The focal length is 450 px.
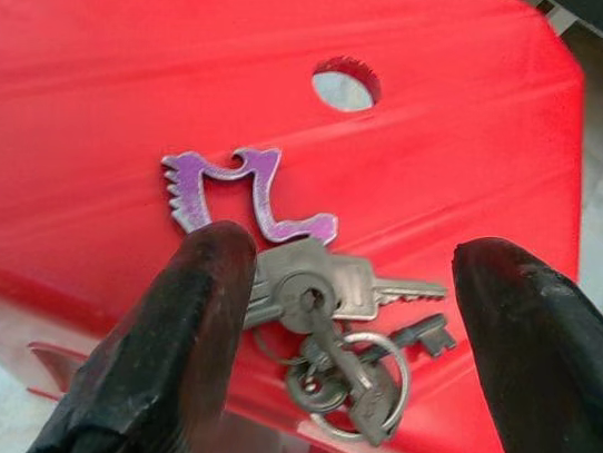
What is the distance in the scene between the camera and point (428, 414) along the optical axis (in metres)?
0.147

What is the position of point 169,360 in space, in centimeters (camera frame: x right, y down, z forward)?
(-1.7, 1.8, 5.9)

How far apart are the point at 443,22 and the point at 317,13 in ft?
0.247

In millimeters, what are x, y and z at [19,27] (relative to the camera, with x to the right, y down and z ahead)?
(-100, -71, 161)

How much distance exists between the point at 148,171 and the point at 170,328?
10.2 cm

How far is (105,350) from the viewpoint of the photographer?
6.2 cm

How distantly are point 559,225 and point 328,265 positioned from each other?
0.131 m

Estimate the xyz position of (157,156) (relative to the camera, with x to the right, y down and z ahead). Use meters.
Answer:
(-0.050, -0.024, 0.156)

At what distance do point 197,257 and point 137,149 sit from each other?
91 millimetres

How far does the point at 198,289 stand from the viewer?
2.74 inches

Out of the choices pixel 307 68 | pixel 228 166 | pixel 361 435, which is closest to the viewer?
pixel 361 435

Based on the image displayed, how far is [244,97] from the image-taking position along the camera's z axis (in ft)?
0.586

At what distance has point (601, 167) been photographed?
0.883 metres

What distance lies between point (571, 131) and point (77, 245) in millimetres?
244

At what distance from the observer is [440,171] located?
7.67 inches

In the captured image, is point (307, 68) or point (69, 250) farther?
point (307, 68)

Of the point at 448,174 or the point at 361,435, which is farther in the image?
the point at 448,174

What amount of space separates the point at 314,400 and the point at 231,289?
66mm

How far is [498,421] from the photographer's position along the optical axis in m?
0.077

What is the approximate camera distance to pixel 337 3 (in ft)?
0.709

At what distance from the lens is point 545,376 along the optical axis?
6.2 cm

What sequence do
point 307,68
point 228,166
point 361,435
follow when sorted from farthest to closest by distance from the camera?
point 307,68, point 228,166, point 361,435
